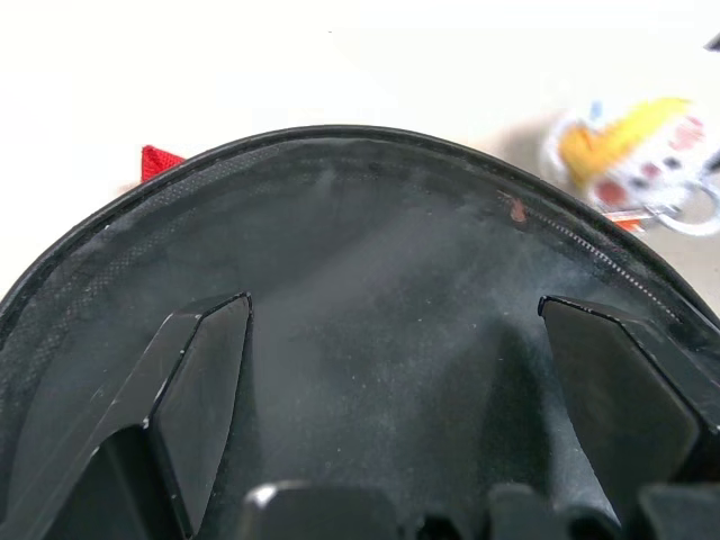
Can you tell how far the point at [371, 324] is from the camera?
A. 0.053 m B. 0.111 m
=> B. 0.111 m
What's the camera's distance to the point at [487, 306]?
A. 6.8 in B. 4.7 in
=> B. 4.7 in
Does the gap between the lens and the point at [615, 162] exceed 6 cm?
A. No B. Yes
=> B. Yes
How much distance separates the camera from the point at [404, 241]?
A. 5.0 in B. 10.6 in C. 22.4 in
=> A. 5.0 in
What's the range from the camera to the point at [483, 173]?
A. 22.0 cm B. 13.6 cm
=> B. 13.6 cm
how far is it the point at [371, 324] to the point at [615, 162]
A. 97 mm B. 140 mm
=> A. 97 mm
